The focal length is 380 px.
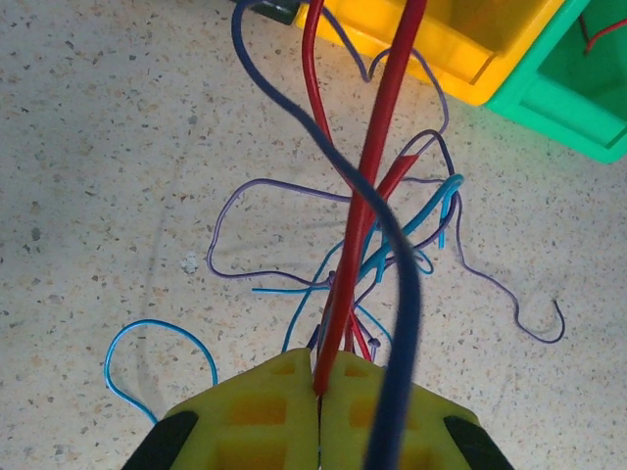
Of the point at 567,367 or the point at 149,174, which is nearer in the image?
the point at 149,174

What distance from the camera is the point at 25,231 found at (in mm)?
157

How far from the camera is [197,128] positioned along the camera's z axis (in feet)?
0.617

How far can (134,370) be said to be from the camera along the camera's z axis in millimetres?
168

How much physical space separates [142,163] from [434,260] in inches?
6.78

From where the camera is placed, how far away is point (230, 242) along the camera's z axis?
7.44 inches

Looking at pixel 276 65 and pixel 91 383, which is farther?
pixel 276 65

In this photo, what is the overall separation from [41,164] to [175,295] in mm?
80

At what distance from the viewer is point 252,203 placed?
7.68 inches

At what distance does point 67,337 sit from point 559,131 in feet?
0.970

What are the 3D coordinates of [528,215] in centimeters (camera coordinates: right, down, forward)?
(15.3, -1.3, 26.9)

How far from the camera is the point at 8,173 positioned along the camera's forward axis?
15.7 centimetres

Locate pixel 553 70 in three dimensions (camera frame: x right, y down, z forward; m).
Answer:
(0.182, -0.125, 0.287)

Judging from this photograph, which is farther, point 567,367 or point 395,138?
point 567,367

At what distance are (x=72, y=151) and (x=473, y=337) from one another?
24.3cm

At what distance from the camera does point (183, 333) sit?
0.580 feet

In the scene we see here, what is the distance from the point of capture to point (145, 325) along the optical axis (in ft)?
0.561

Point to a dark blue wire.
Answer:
(411, 294)
